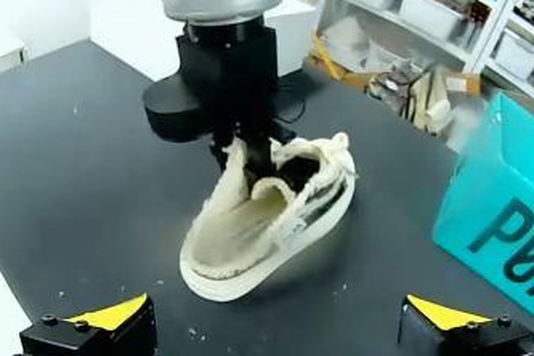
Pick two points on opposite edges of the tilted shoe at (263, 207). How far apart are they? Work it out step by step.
Real span ≈ 11.7 cm
Endpoints: (227, 159), (299, 254)
Span in the image = √((299 − 227)² + (254 − 159)²) = 119 px
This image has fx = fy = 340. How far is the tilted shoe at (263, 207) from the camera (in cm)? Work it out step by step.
Depth = focal length × real span ÷ span in the image = 340 × 11.7 ÷ 119 = 33.4 cm
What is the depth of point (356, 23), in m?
2.303
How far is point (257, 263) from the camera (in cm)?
30.9
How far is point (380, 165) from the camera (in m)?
0.520
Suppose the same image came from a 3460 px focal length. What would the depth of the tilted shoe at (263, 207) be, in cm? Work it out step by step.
Depth = focal length × real span ÷ span in the image = 3460 × 11.7 ÷ 119 = 340.2 cm
